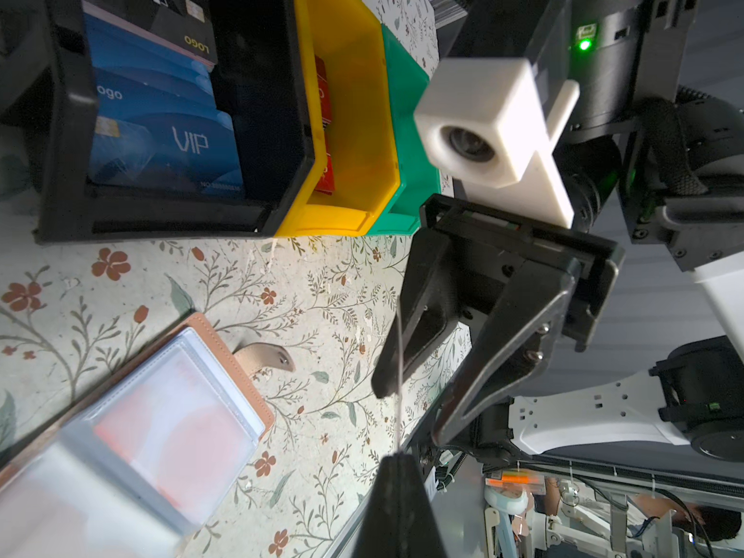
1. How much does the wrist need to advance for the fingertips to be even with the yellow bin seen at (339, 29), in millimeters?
Something like 290 mm.
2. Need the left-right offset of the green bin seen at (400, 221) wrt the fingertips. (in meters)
Something like 0.011 m right.
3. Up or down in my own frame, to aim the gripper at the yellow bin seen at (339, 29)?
Move up.
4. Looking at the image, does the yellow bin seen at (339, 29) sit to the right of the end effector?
no
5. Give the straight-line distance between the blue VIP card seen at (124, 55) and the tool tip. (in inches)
About 9.1 in.
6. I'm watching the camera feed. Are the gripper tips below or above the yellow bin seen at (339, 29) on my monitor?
In the image, the gripper tips are below the yellow bin seen at (339, 29).
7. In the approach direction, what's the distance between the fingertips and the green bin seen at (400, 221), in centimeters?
It's 32.9 cm.
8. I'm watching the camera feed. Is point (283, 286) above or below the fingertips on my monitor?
Point (283, 286) appears above the fingertips in the 2D image.
